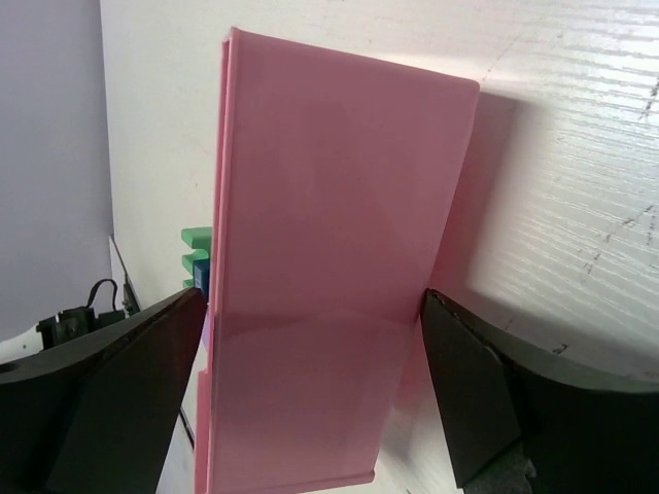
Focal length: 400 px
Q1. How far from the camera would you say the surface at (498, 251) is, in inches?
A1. 5.5 in

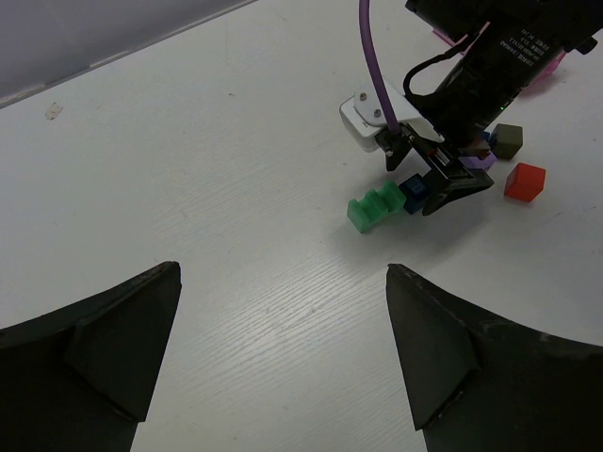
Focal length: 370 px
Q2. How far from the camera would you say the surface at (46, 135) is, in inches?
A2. 20.7 in

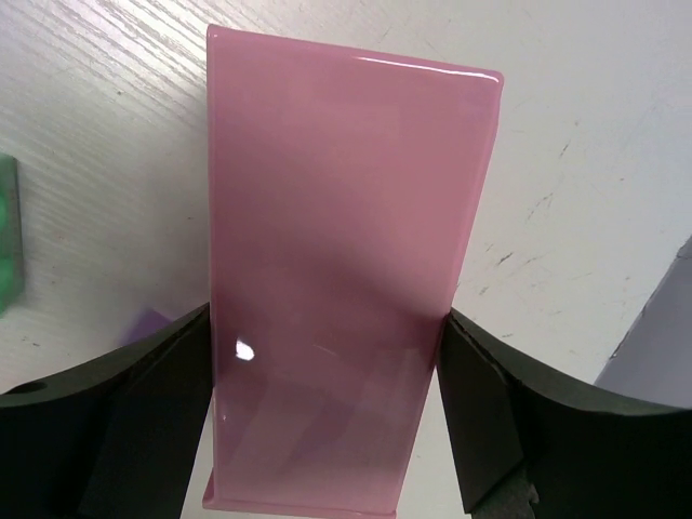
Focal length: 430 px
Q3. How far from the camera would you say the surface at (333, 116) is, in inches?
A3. 4.1 in

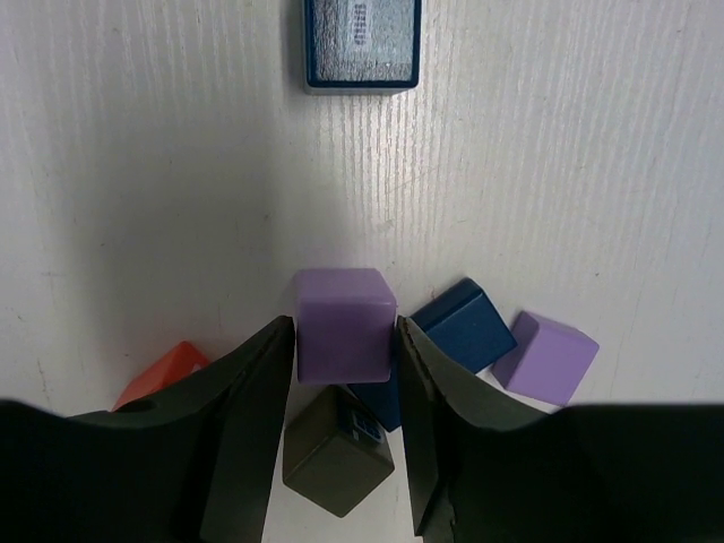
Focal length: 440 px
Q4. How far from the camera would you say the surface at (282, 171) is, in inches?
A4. 5.8 in

